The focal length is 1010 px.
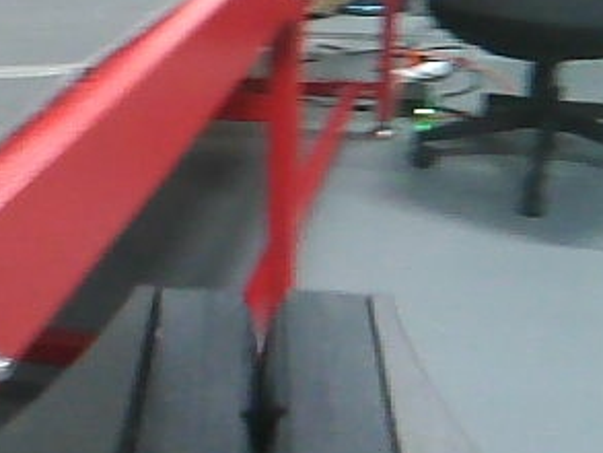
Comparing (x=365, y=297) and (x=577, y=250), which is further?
(x=577, y=250)

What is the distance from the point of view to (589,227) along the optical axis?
7.495 ft

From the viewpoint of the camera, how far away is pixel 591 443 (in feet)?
5.288

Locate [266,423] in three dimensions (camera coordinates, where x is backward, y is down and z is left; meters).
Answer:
(-0.099, 0.019, 0.003)

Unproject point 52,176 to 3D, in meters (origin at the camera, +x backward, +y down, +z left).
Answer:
(-0.595, -0.030, 0.147)

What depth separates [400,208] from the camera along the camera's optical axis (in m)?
2.385

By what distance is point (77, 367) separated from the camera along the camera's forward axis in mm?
106

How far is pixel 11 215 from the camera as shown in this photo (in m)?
0.527

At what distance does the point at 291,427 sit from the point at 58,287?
50.1 cm

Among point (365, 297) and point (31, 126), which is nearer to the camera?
point (365, 297)

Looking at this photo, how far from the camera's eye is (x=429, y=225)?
230.3 centimetres

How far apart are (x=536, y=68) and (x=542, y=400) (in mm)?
1003

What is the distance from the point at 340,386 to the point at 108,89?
0.637 m

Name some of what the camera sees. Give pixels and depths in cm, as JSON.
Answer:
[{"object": "table", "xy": [79, 167], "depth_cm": 63.8}]

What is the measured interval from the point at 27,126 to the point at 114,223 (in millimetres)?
84

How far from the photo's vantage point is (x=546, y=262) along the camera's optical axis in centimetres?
214.5

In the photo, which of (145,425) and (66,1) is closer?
(145,425)

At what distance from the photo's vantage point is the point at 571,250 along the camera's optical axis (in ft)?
7.193
